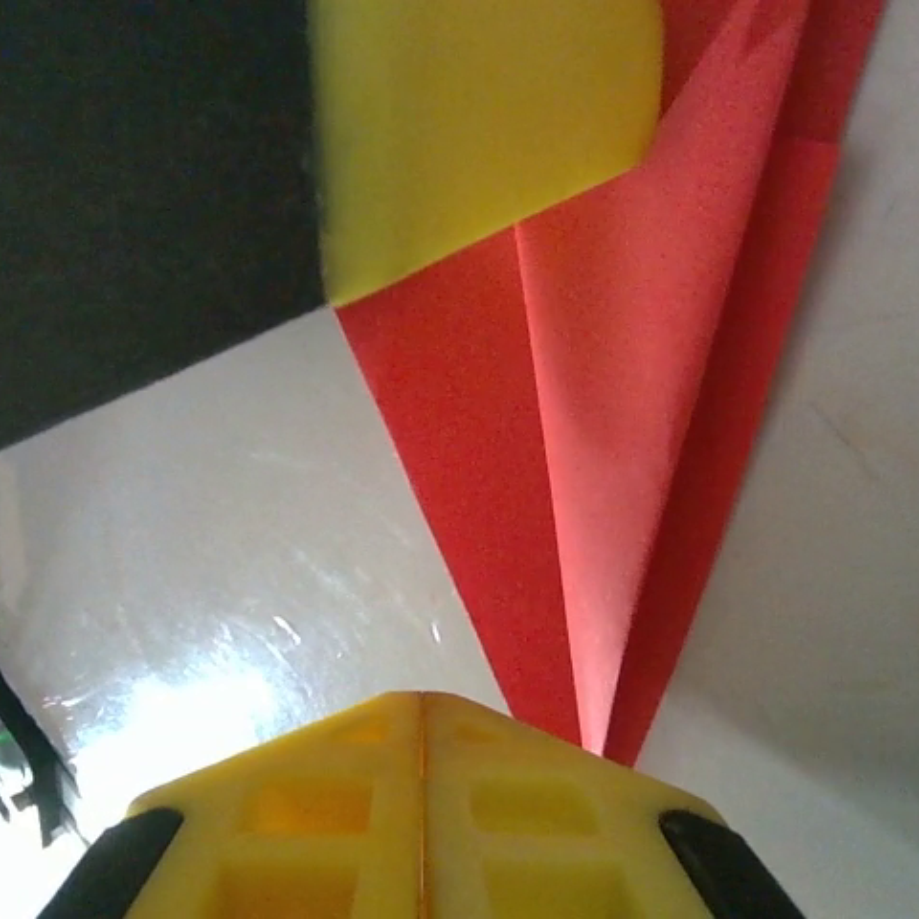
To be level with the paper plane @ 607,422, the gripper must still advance 2 centimetres.
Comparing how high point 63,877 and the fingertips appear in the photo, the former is lower.
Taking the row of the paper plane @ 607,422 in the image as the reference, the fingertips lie below it.
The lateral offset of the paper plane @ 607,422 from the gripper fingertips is 2 centimetres to the right.
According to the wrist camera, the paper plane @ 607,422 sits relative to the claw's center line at 3 centimetres up.
